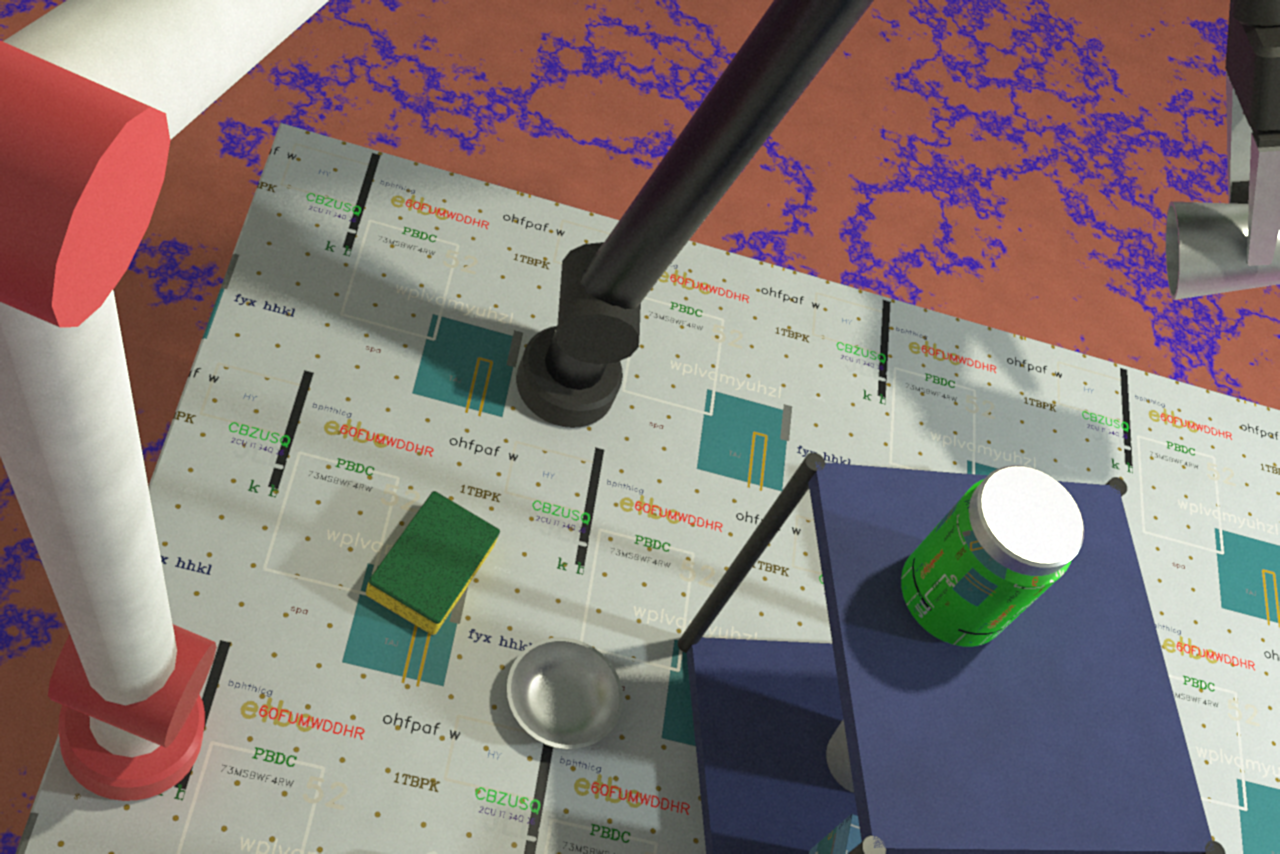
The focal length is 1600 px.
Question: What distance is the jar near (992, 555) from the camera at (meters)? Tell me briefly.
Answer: 0.92 m, roughly.

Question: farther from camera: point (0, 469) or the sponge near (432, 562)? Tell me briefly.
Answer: Point (0, 469) is farther.

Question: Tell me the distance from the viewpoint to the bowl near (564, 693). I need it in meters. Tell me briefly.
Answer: Maybe 1.22 m.

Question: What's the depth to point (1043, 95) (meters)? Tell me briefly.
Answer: It's 2.79 m away.

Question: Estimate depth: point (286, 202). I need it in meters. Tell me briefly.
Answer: The depth is 1.40 m.

